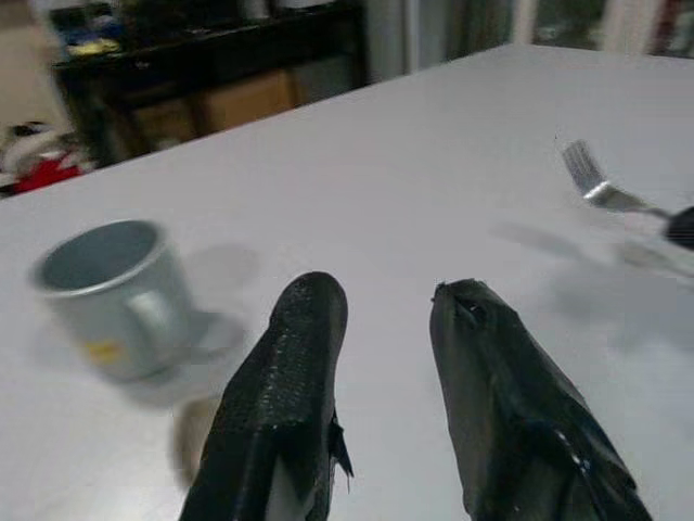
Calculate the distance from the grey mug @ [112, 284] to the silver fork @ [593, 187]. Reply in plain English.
The real-world distance between the grey mug @ [112, 284] and the silver fork @ [593, 187] is approximately 31.7 centimetres.
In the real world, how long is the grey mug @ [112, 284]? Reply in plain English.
Taking its longest dimension, the grey mug @ [112, 284] measures about 10.4 centimetres.
